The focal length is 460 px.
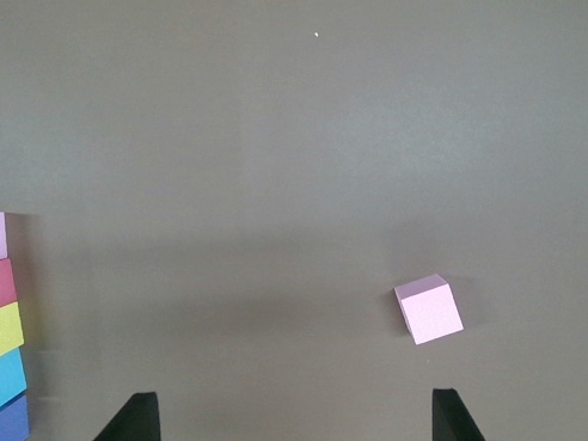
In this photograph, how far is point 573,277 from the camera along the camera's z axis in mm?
582

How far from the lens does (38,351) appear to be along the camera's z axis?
0.655m

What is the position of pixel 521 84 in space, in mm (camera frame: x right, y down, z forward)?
(289, -173, 568)

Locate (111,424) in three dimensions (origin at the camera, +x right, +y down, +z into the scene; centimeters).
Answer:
(-5.4, 6.1, 14.0)

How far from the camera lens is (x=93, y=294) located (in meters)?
0.640

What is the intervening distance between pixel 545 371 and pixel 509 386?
2.07 inches

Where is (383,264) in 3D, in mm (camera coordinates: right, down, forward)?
(118, 58, 603)

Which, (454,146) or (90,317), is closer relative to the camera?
(454,146)

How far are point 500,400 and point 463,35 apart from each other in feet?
1.593

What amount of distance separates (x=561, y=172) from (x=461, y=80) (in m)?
0.175

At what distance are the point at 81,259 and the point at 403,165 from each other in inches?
17.52

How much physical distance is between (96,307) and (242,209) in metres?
0.241

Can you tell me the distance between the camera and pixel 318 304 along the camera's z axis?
61.5 centimetres

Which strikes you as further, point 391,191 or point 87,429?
point 87,429

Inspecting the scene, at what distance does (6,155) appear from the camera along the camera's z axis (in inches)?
24.98

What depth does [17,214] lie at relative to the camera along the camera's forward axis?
0.640 metres

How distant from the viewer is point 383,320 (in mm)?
609

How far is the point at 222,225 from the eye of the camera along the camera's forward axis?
2.024 feet

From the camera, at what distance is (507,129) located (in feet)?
1.884

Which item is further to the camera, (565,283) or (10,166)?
(10,166)

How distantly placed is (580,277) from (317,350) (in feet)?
1.189
